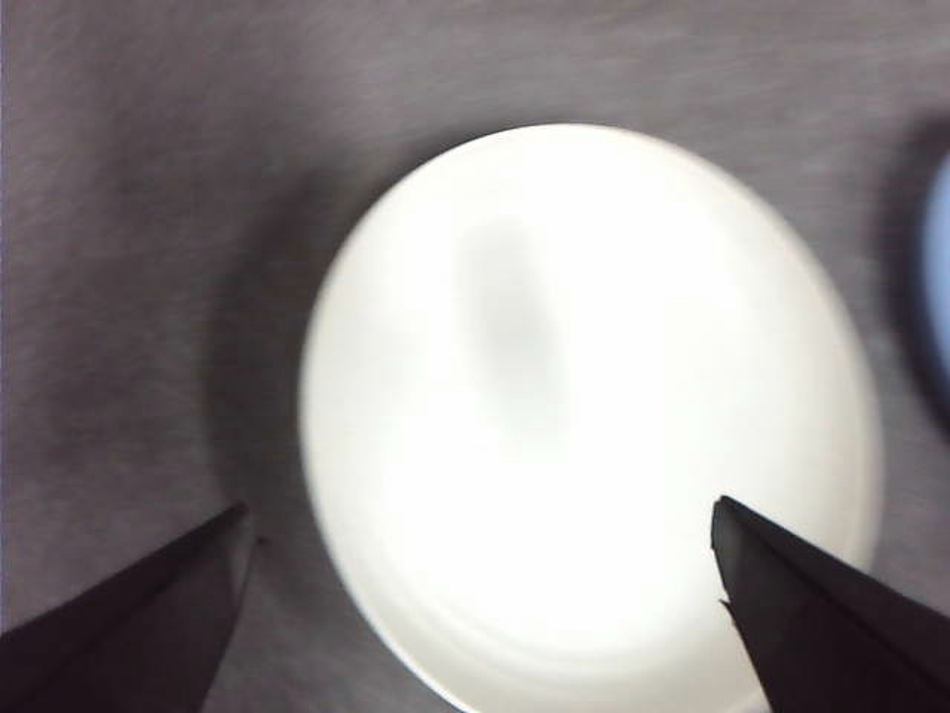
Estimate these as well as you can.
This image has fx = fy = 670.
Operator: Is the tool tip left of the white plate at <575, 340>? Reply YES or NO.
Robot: YES.
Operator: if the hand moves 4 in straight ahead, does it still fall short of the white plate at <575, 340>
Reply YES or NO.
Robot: YES.
